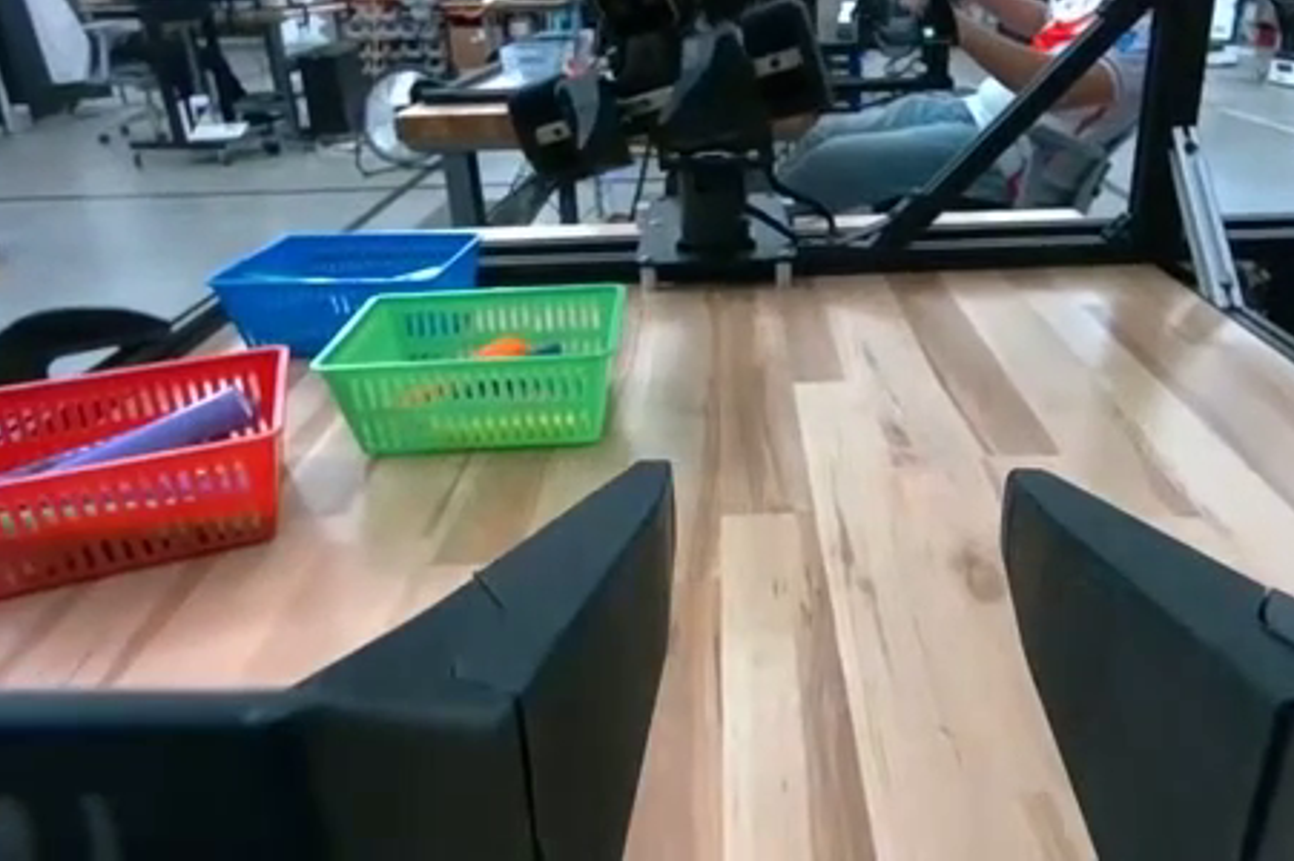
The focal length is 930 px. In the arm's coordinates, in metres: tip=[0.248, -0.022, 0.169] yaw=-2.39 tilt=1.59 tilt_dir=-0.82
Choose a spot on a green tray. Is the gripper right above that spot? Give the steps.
Green tray: at (426, 400)
Going straight down, the gripper lands: below the image
Gap right in the image ≈ -0.189 m
Gap up in the image ≈ 0.341 m
Image right, in the arm's axes = (cos(yaw), sin(yaw)) = (cos(-2.39), sin(-2.39)) = (-0.731, -0.683)
Image up, in the arm's axes = (-sin(yaw), cos(yaw)) = (0.683, -0.731)
Move = gap right * image right + gap up * image up = -0.189 * (-0.731, -0.683) + 0.341 * (0.683, -0.731) = (0.371, -0.120) m
Goal = tip + move = (0.248, -0.022) + (0.371, -0.120) = (0.619, -0.142) m
Length of the move = sqrt(0.371^2 + (-0.120)^2) = 0.390 m
Lined up (within 0.02 m)? 0.390 >= 0.02, so no
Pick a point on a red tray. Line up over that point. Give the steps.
Red tray: at (35, 532)
Going straight down, the gripper lands: below the image
Gap right in the image ≈ -0.313 m
Gap up in the image ≈ 0.234 m
Image right, in the arm's axes = (cos(yaw), sin(yaw)) = (cos(-2.39), sin(-2.39)) = (-0.731, -0.683)
Image up, in the arm's axes = (-sin(yaw), cos(yaw)) = (0.683, -0.731)
Move = gap right * image right + gap up * image up = -0.313 * (-0.731, -0.683) + 0.234 * (0.683, -0.731) = (0.389, 0.043) m
Goal = tip + move = (0.248, -0.022) + (0.389, 0.043) = (0.637, 0.021) m
Length of the move = sqrt(0.389^2 + 0.043^2) = 0.391 m
Already lined up (within 0.02 m)? 0.391 >= 0.02, so no
